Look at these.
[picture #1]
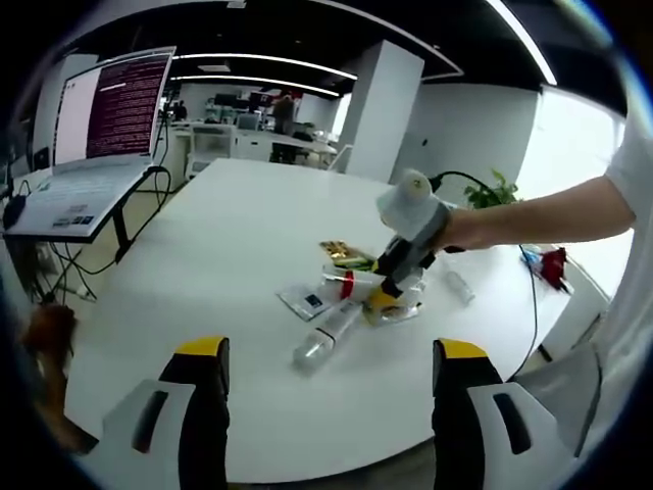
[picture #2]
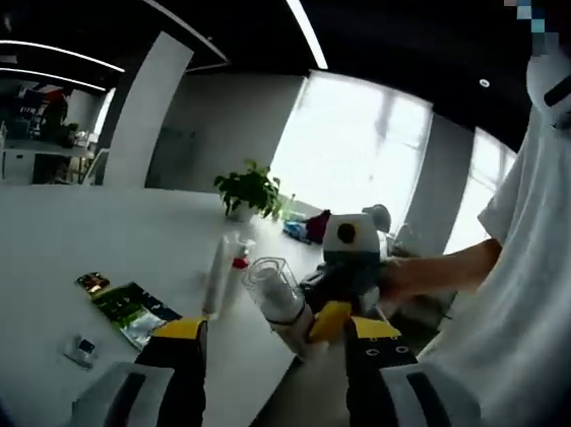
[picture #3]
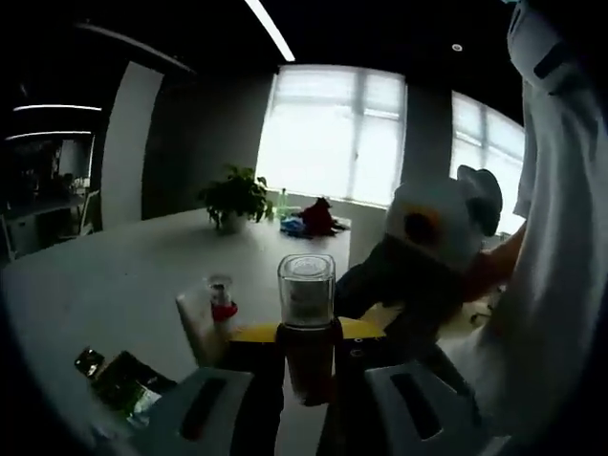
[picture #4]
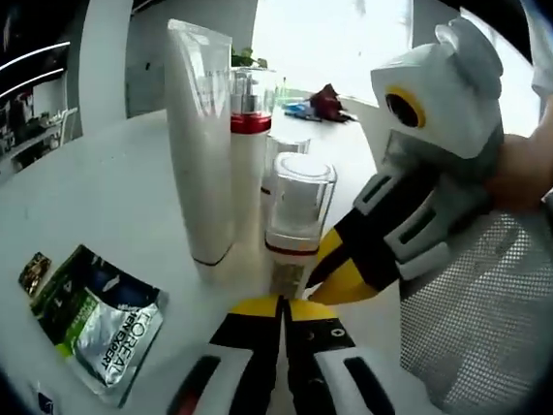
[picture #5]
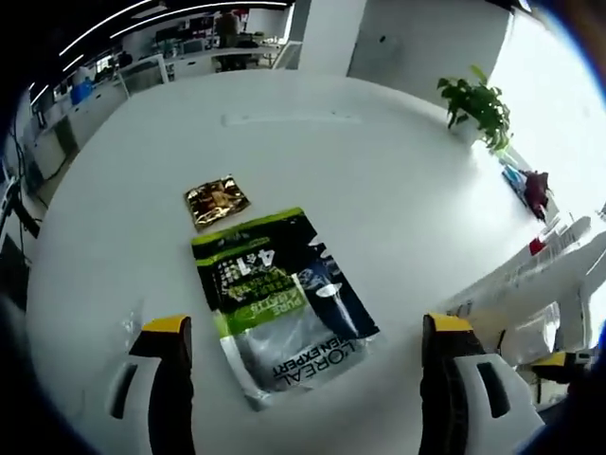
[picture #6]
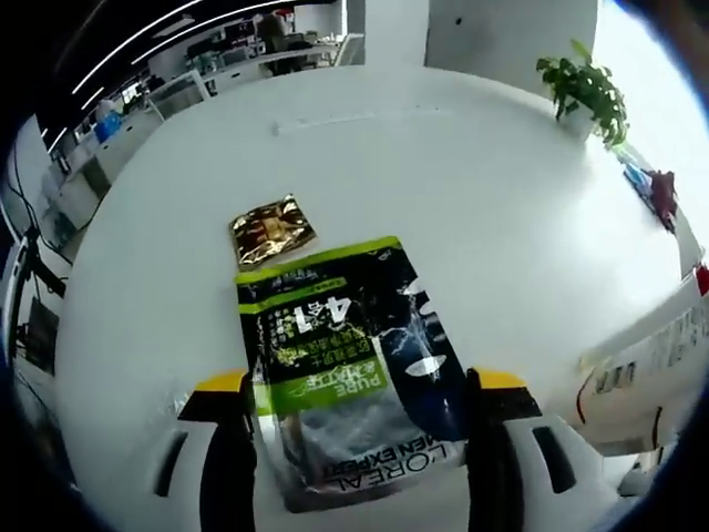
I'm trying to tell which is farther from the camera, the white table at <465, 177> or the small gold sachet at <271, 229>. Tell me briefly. The white table, I'd say.
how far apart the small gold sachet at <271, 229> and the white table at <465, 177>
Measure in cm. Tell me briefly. It comes to 20.0 cm.
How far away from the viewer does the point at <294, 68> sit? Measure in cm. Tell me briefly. I'd estimate 221.2 cm.
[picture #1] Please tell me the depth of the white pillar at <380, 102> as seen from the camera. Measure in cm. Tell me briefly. 242.3 cm from the camera.
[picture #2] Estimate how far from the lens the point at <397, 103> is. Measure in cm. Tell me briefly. About 225.2 cm from the camera.
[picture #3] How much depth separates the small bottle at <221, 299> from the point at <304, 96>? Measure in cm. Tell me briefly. Around 201.4 cm, I think.
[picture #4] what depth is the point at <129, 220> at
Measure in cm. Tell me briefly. Maybe 21.5 cm.
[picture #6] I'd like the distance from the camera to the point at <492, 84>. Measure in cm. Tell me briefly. Estimated at 63.3 cm.
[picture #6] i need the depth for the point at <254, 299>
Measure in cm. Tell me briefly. Maybe 14.7 cm.
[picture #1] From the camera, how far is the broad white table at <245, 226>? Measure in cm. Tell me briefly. 45.2 cm or so.
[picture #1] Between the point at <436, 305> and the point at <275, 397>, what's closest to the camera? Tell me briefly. The point at <275, 397>, by the look of it.
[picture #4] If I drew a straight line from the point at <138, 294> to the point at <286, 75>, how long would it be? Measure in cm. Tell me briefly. That's roughly 247.1 cm.
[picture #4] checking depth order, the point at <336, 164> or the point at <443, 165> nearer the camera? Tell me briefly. The closer one is the point at <443, 165>.
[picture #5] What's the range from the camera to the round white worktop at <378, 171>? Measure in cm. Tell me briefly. It's about 28.7 cm away.
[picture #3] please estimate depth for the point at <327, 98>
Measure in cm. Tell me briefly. About 219.9 cm.
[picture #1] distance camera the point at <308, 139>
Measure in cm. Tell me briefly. Close to 287.3 cm.
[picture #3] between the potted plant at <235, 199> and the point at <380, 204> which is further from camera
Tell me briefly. That's the point at <380, 204>.
